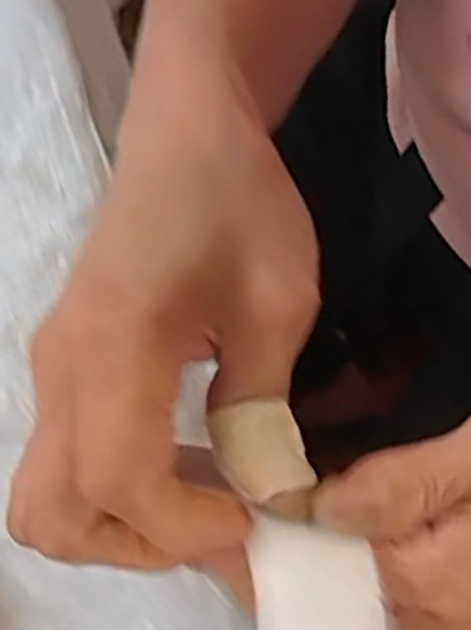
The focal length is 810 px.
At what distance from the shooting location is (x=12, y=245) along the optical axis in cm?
33.6

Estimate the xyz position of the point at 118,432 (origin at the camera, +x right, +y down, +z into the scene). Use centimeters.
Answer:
(-2.4, 2.5, 17.3)

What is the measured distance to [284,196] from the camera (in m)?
0.204

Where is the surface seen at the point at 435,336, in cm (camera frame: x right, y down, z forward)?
(10.6, 1.1, 42.4)

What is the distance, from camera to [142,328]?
0.580 feet

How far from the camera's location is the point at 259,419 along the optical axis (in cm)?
19.8

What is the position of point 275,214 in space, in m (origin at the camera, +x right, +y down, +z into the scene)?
(0.010, -0.023, 0.199)

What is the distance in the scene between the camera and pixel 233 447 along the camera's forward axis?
195 millimetres

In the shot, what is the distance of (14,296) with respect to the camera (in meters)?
0.326

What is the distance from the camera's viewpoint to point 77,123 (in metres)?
0.356

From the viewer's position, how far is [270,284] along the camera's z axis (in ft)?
0.639

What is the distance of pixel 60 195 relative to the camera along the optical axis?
0.342m
